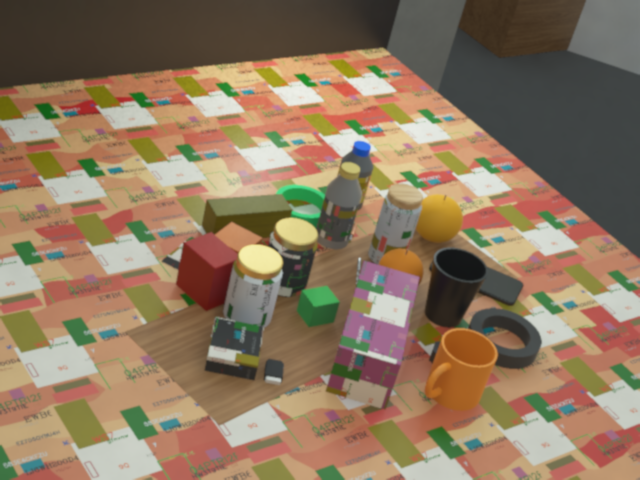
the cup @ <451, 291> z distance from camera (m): 1.68
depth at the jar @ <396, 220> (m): 1.76
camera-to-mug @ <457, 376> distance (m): 1.55
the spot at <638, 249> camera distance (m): 3.64
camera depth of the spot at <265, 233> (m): 1.81
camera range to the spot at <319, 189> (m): 1.97
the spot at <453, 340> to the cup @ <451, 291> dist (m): 0.10
